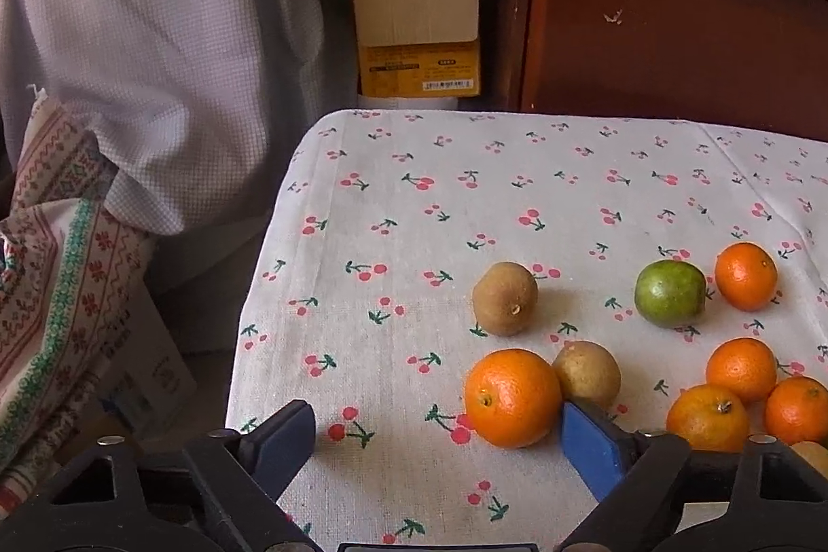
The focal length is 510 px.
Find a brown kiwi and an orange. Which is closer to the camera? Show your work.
Brown kiwi: pixel (505, 295), depth ≈ 19.0 cm
Orange: pixel (512, 390), depth ≈ 15.4 cm
Depths: 15.4 < 19.0
Answer: orange
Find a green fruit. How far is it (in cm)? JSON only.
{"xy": [670, 289], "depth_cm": 19.4}
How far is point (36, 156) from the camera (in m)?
0.30
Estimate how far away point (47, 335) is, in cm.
26.0
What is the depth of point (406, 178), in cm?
28.2
